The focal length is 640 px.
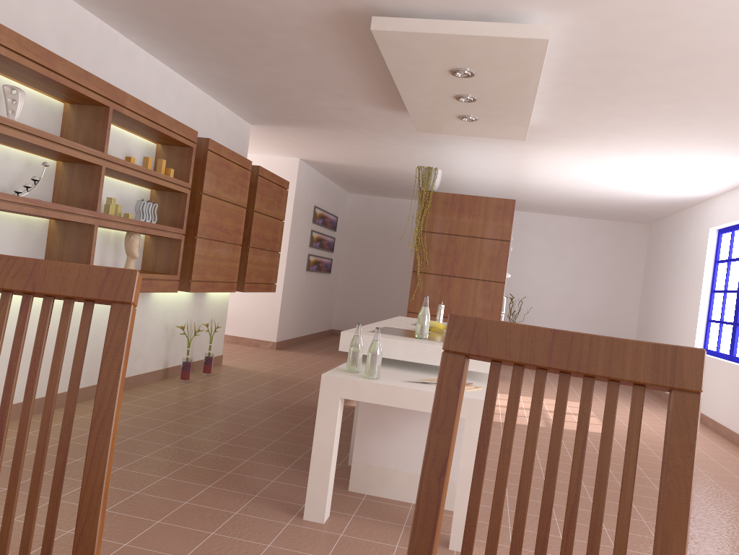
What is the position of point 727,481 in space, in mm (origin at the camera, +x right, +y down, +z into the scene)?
(2484, 1416, 4445)

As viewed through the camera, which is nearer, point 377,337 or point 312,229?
point 377,337

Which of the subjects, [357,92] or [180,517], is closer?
[180,517]

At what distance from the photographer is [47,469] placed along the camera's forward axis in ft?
9.94

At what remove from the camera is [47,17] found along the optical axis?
3617 mm

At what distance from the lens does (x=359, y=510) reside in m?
3.01

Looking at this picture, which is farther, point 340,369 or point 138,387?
point 138,387

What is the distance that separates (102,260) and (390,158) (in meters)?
4.02

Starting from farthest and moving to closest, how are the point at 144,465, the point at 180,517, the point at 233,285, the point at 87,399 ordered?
the point at 233,285
the point at 87,399
the point at 144,465
the point at 180,517

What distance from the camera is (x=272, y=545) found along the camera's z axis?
2.52 metres

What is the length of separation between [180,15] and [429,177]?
299 centimetres

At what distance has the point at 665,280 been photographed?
8.96 m

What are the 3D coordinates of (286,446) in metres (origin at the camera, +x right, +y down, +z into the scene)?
(-0.51, 1.04, 3.92)

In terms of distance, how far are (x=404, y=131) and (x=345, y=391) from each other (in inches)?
148

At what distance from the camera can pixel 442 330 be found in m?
3.95

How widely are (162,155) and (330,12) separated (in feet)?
6.26

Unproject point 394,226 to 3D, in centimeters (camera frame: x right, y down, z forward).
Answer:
(43, -88, 1108)

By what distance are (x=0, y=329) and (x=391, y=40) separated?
2846mm

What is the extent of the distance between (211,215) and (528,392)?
4295 millimetres

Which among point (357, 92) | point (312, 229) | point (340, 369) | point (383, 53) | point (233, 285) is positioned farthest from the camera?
point (312, 229)

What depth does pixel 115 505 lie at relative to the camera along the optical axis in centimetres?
271

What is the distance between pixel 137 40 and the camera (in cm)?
439

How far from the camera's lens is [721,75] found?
3.68m
